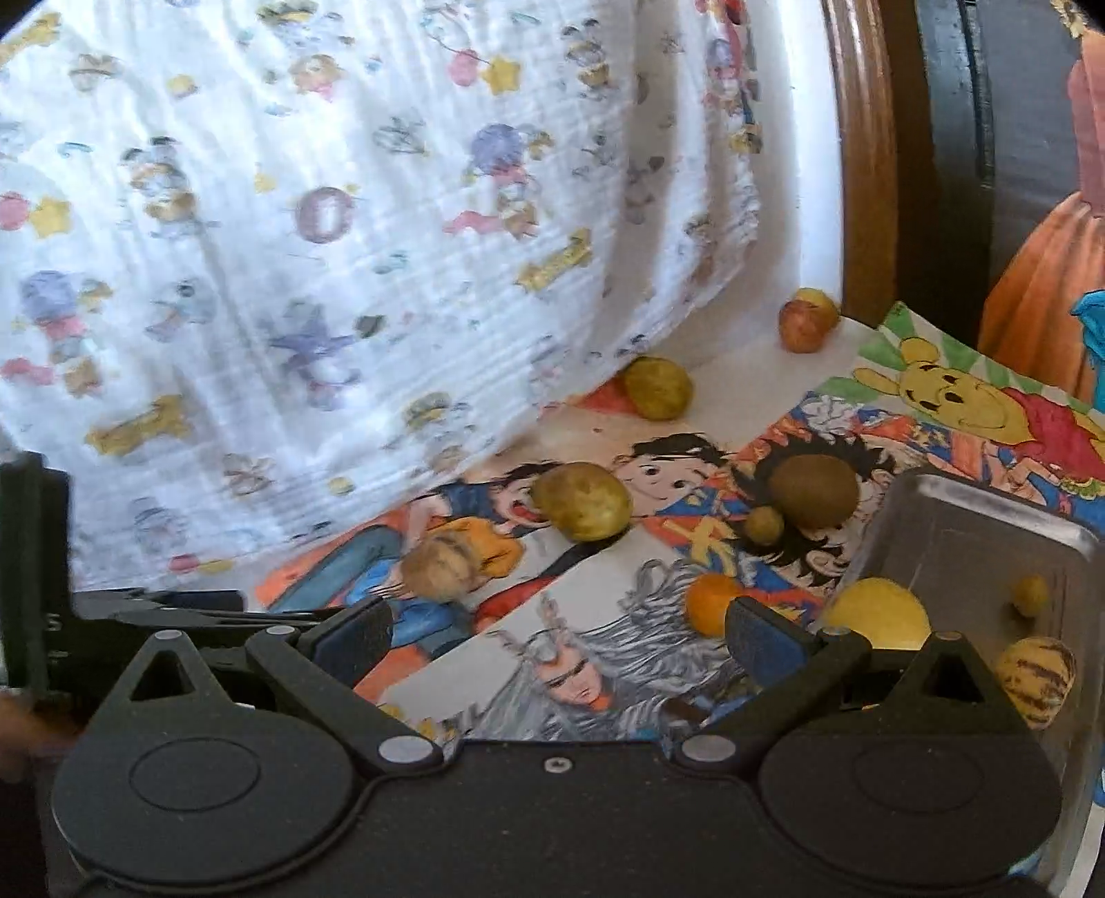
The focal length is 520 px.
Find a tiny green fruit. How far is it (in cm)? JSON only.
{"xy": [763, 524], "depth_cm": 31.4}
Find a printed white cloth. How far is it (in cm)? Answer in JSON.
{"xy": [311, 275], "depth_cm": 26.4}
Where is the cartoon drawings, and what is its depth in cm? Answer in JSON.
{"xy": [621, 650], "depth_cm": 27.5}
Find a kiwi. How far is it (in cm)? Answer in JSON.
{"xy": [814, 489], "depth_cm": 31.1}
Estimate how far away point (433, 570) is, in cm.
30.0
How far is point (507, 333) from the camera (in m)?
0.360
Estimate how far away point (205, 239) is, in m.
0.218
